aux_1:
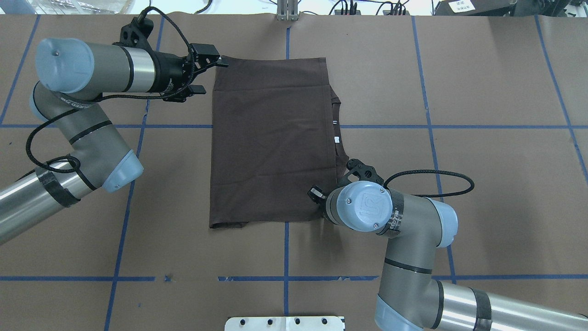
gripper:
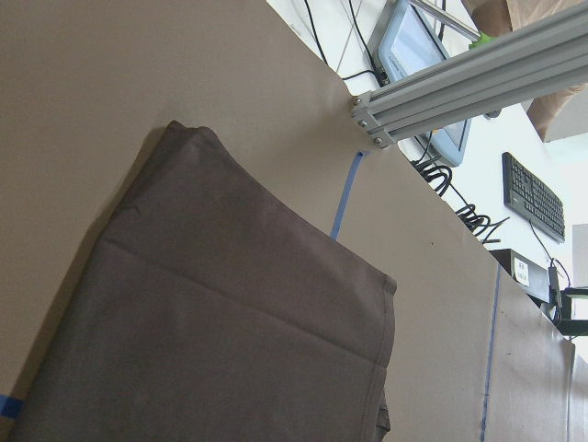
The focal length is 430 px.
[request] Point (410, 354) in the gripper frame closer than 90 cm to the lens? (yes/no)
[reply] Yes.
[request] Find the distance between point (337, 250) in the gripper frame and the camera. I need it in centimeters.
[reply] 45.8 cm.
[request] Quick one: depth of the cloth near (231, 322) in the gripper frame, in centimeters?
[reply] 35.2 cm.
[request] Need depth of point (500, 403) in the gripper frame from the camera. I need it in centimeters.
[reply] 68.4 cm.
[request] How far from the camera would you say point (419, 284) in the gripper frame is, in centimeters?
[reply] 56.6 cm.
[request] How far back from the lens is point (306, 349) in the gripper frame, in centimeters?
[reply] 40.6 cm.
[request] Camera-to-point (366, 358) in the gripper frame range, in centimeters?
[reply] 46.5 cm.
